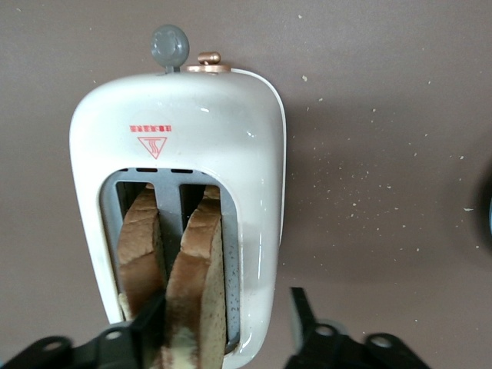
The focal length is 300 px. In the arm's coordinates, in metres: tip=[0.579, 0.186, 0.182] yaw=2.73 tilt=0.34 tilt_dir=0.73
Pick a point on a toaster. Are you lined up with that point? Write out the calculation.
Toaster: pixel (181, 216)
Where the gripper would land: (238, 268)
Offset right in the image ≈ -0.036 m
Offset up in the image ≈ 0.033 m
Image right, in the arm's axes = (cos(yaw), sin(yaw)) = (cos(2.73), sin(2.73)) = (-0.916, 0.400)
Image up, in the arm's axes = (-sin(yaw), cos(yaw)) = (-0.400, -0.916)
Move = offset right · image right + offset up · image up = -0.036 · (-0.916, 0.400) + 0.033 · (-0.400, -0.916) = (0.020, -0.045) m
New position = tip + move = (0.579, 0.186) + (0.020, -0.045) = (0.599, 0.141) m
Distance to move = √(0.020² + (-0.045)²) = 0.049 m
Lined up (within 0.02 m)? 0.049 ≥ 0.02, so no
